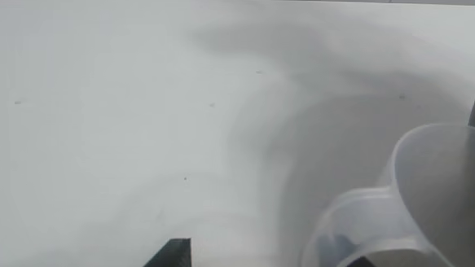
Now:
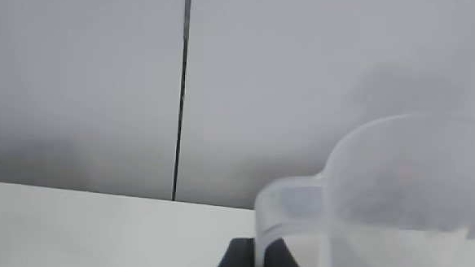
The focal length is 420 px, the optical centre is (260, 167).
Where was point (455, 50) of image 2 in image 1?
out of view
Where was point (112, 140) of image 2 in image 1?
out of view
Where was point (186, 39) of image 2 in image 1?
out of view
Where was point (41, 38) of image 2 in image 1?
out of view
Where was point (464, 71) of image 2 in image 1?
out of view
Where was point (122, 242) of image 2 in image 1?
[18, 21]
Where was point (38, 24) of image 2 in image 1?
out of view
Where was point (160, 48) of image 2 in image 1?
out of view
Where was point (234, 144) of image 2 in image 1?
out of view
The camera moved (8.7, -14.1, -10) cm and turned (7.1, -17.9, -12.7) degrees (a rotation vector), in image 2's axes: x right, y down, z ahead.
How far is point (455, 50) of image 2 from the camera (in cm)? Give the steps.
Same point in image 1: out of view, so can't triangulate
Depth ≈ 42.8 cm
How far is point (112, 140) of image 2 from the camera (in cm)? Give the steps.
Same point in image 1: out of view, so can't triangulate
Depth ≈ 47.9 cm
